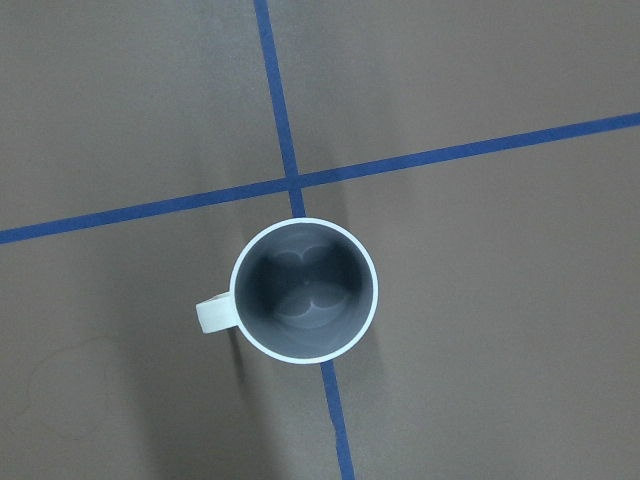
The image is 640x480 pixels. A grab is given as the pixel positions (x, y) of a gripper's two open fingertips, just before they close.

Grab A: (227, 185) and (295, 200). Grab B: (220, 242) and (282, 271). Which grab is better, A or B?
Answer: B

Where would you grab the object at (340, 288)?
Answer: [[235, 341], [283, 207]]

